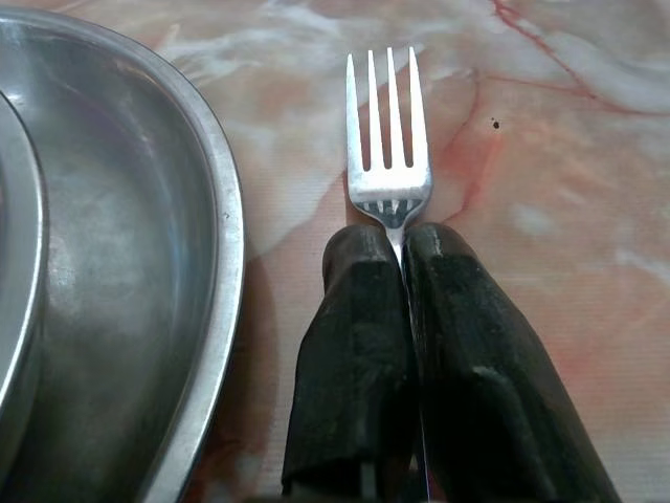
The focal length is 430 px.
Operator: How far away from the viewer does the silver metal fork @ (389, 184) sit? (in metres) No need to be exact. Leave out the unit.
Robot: 0.13
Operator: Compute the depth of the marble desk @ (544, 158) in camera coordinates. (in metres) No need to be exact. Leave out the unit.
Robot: 0.14
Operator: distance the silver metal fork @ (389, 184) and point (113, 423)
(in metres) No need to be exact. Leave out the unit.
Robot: 0.09
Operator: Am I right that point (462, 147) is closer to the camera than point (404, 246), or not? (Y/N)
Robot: N
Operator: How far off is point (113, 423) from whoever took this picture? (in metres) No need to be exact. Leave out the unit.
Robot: 0.09
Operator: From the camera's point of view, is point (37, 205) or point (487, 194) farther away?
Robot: point (487, 194)
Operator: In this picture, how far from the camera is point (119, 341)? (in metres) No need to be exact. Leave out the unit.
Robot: 0.10
